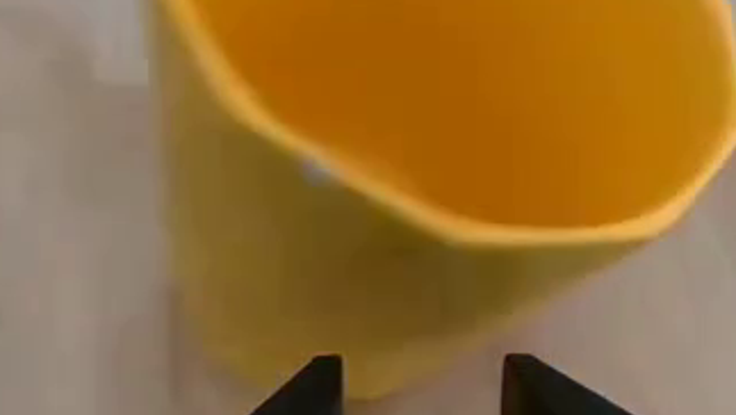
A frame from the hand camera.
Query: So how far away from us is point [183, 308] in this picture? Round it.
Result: Approximately 7 in.
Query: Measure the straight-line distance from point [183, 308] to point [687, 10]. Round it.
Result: roughly 5 in
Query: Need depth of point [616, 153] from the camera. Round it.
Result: 5 in, roughly.
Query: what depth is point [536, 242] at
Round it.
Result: Estimated at 4 in.
